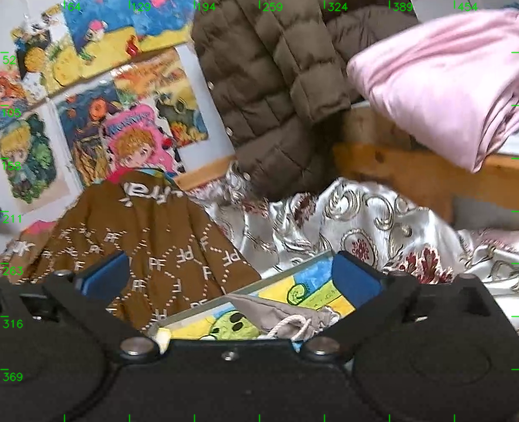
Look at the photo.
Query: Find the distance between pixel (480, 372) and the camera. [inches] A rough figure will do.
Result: 2 inches
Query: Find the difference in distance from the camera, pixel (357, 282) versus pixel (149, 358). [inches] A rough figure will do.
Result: 2 inches
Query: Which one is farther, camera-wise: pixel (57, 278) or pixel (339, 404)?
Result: pixel (57, 278)
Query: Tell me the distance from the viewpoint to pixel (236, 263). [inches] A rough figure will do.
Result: 25 inches
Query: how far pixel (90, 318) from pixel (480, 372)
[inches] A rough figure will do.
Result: 4 inches
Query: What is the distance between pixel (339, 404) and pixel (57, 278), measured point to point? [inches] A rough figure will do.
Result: 3 inches
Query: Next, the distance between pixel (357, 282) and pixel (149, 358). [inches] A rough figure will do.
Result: 3 inches
